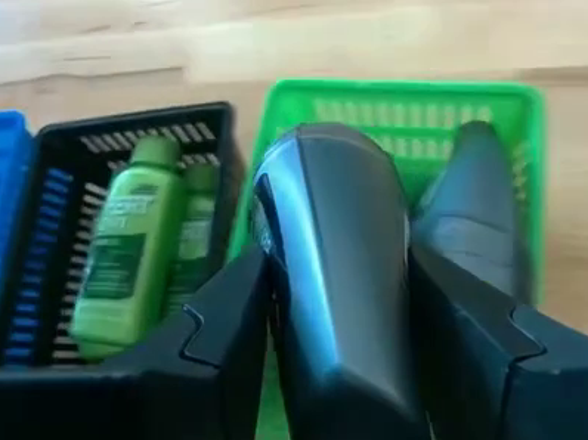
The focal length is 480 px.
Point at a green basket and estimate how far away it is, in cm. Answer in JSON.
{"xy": [409, 112], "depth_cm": 20.8}
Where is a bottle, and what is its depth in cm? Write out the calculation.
Position in the image: (133, 244)
Edges: (92, 239), (172, 259)
Size in the image = √((172 − 92)² + (259 − 239)²) = 82 px
Physical size ≈ 3.7 cm
Distance = focal length × physical size ÷ size in the image = 480 × 3.7 ÷ 82 = 21.7 cm
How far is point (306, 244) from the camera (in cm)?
8.2
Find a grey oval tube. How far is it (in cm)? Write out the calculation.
Position in the image: (331, 220)
Edges: (277, 300), (405, 286)
Size in the image = √((405 − 277)² + (300 − 286)²) = 129 px
Physical size ≈ 2.2 cm
Distance = focal length × physical size ÷ size in the image = 480 × 2.2 ÷ 129 = 8.2 cm
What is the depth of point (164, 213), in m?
0.22
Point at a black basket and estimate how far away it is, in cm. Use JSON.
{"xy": [84, 148], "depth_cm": 25.3}
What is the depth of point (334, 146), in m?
0.10
